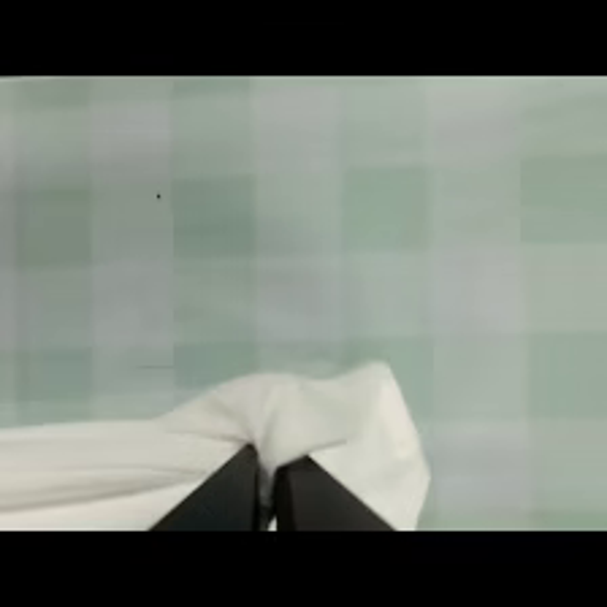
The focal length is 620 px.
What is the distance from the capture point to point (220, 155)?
0.30 metres

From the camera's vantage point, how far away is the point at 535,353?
28.5cm

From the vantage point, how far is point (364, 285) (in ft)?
0.95

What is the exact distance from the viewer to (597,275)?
0.28m

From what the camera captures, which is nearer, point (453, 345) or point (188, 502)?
point (188, 502)

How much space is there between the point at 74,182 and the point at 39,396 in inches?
4.21

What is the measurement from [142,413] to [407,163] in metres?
0.17

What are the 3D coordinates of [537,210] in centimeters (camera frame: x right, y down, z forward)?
(12.5, -5.8, 28.4)

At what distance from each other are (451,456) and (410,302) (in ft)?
0.24

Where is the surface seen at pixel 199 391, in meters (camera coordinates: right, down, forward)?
(-0.030, 0.026, 0.293)

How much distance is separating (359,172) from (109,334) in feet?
0.47

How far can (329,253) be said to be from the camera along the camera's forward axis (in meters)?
0.29

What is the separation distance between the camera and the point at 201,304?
29.9cm

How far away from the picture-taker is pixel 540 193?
284mm

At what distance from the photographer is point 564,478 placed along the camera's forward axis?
28.4 centimetres

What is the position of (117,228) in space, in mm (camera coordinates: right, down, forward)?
(-71, -53, 304)

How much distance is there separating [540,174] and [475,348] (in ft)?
0.28

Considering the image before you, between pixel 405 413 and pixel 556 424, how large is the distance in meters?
0.07

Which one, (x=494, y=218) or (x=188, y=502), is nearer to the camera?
(x=188, y=502)

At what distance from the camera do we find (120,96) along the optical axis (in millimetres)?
304

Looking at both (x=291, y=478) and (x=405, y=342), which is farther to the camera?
(x=405, y=342)
